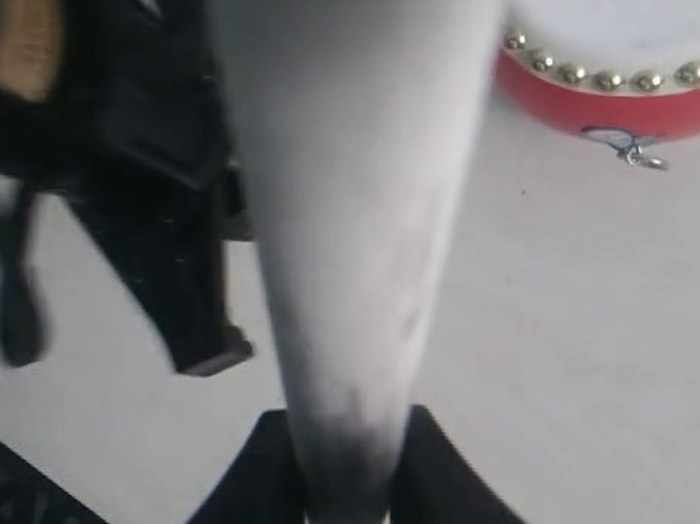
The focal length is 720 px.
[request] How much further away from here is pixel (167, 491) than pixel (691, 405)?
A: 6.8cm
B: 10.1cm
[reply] B: 10.1cm
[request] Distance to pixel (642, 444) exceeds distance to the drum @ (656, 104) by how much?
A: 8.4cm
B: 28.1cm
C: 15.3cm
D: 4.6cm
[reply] A: 8.4cm
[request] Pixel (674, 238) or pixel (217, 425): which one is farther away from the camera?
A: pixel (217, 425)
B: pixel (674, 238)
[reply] A: pixel (217, 425)
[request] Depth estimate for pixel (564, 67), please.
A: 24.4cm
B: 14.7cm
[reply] A: 24.4cm
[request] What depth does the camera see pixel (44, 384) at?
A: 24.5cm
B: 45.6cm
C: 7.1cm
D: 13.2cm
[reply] B: 45.6cm
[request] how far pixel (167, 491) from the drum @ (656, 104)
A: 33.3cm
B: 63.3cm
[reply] A: 33.3cm
